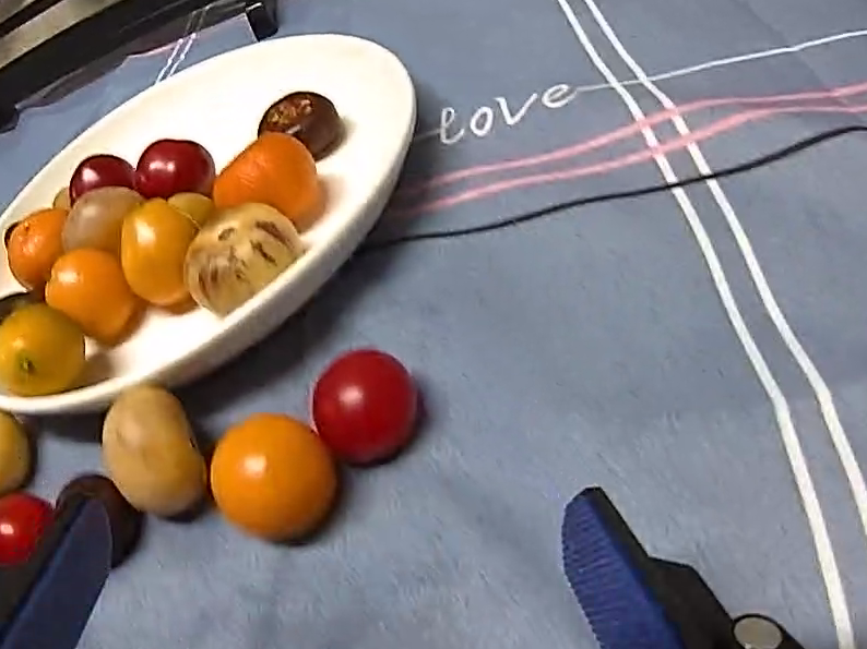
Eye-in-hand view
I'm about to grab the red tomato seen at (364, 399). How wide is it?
about 1.2 in
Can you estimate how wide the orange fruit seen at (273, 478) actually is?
about 1.4 in
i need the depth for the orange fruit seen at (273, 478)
about 6.9 in
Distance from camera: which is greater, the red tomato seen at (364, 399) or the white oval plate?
the white oval plate
